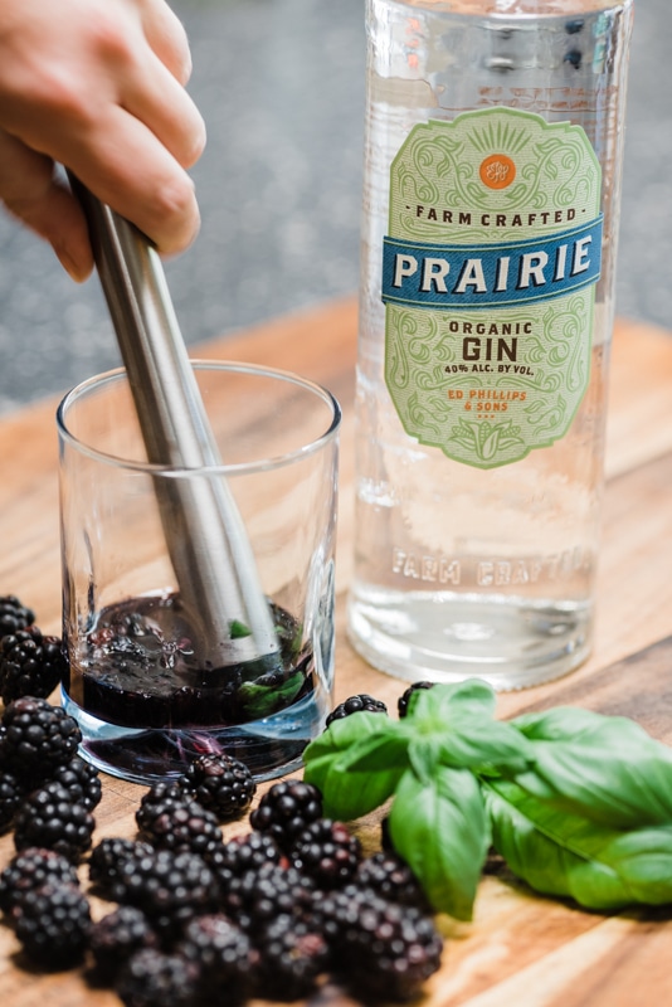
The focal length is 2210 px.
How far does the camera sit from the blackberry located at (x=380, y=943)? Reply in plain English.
Maybe 0.551 m.

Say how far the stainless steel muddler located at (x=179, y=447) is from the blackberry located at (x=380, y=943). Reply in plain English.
Around 0.159 m, point to point.

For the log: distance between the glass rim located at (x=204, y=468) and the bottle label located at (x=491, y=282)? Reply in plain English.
I'd say 0.112 m.

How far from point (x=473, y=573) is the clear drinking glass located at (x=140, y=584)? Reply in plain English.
About 0.110 m apart.

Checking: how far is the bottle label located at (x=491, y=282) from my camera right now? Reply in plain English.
Its depth is about 0.655 m.

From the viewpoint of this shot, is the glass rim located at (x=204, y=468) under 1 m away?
yes

